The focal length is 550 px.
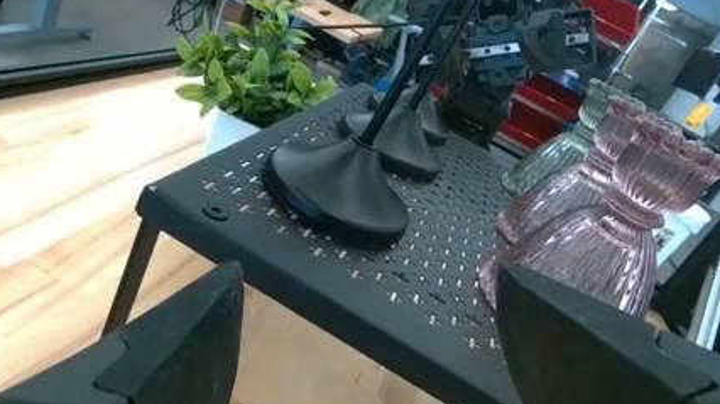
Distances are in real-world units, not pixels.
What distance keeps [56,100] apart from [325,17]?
177.0cm

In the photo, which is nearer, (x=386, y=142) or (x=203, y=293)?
(x=203, y=293)

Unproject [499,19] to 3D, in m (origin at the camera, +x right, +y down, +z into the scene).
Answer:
(0.144, -0.190, 0.577)

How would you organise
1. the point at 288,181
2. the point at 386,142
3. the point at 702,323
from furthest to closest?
the point at 702,323
the point at 386,142
the point at 288,181

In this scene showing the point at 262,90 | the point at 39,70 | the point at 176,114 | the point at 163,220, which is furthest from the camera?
the point at 176,114

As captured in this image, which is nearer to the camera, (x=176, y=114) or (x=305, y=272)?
(x=305, y=272)

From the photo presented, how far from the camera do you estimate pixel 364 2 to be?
291.5 centimetres

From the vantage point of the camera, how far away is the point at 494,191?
373 millimetres

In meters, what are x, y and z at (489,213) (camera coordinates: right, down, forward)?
(0.076, 0.007, 0.331)

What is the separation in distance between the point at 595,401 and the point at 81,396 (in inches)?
2.55

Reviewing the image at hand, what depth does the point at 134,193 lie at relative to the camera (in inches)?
16.41

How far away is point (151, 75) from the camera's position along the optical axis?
0.627 m

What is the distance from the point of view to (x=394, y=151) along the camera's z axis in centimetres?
31.5

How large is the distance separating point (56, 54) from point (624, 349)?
9.519ft

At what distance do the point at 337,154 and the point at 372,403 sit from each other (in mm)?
190

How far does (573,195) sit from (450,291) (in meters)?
0.071

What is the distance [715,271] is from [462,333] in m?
0.665

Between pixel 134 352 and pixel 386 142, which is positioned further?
pixel 386 142

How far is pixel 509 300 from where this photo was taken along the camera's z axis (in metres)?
0.100

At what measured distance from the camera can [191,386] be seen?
0.075m

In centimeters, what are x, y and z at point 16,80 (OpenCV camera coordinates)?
(-29.7, -10.5, 45.0)

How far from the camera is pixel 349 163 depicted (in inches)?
9.02

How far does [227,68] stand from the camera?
45.5 centimetres
